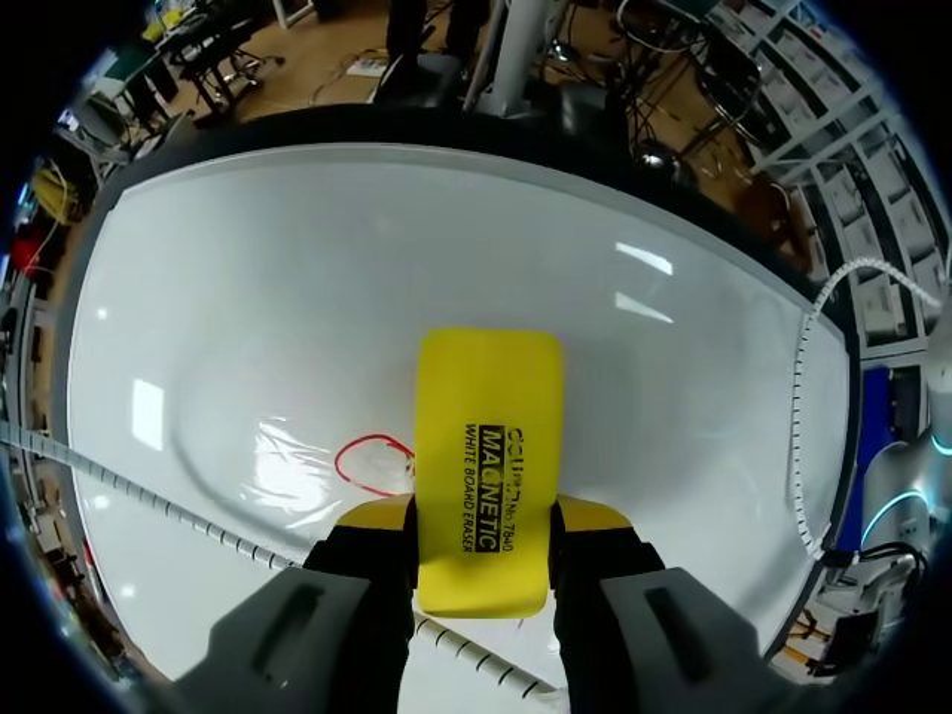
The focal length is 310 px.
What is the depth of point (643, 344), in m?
0.145
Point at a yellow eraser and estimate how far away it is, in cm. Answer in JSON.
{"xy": [487, 438], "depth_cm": 8.9}
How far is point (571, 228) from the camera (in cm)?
14.7
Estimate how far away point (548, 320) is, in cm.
14.0
